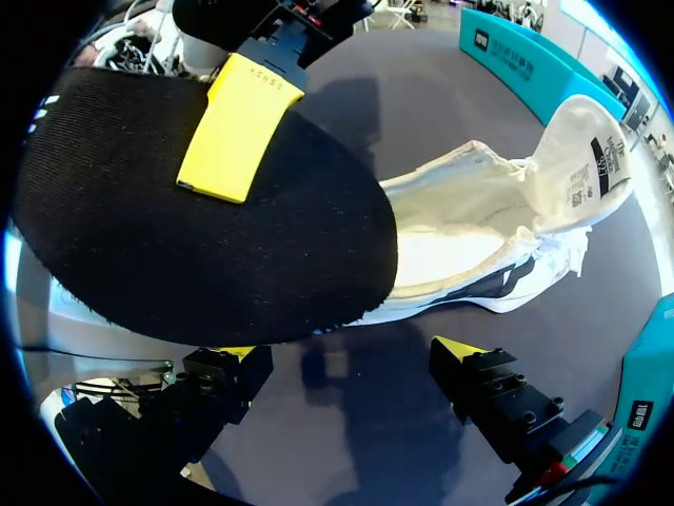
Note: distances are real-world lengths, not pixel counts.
Kindly provide the distance between point (530, 277) and point (362, 139).
Roughly 24.1 centimetres.

Kindly provide the distance between point (295, 219) and point (349, 423).
Roughly 19.0 centimetres.

Kindly provide the distance between point (531, 267) and point (481, 336).
Roughly 7.9 centimetres.

What's the distance to point (348, 449) from the camera position?
It's 15.4 centimetres away.

